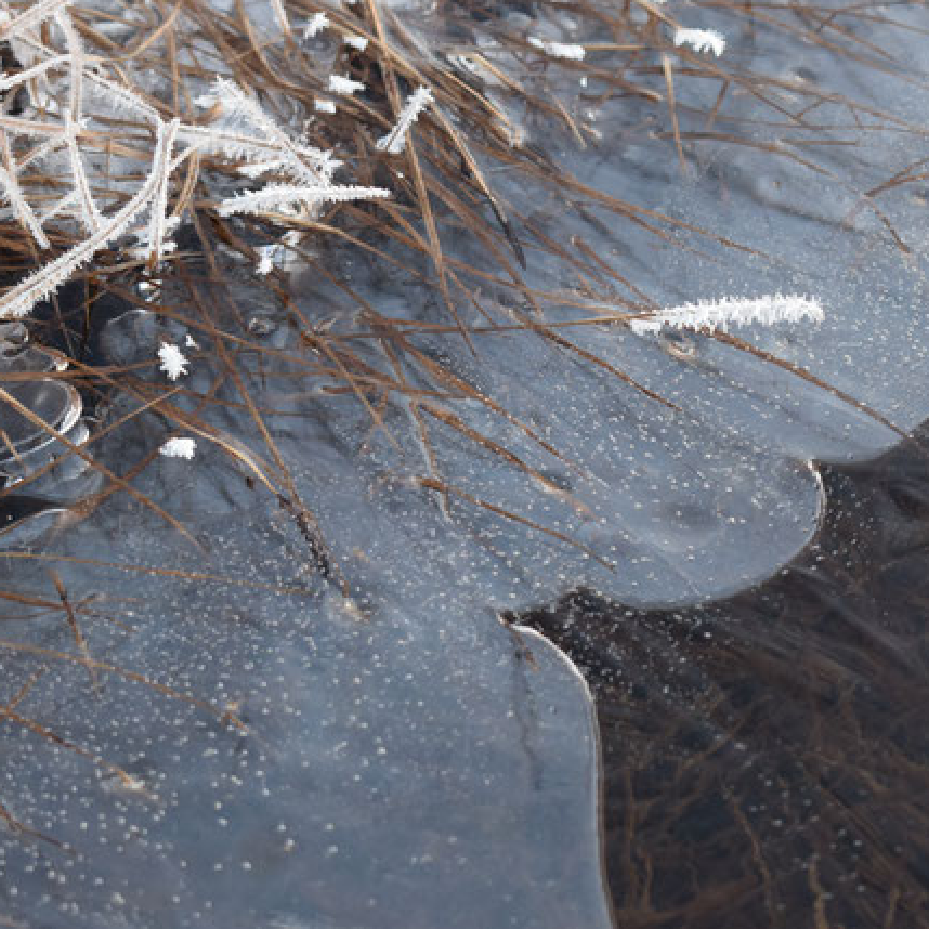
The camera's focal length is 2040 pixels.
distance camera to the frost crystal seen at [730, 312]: 56.7 centimetres.
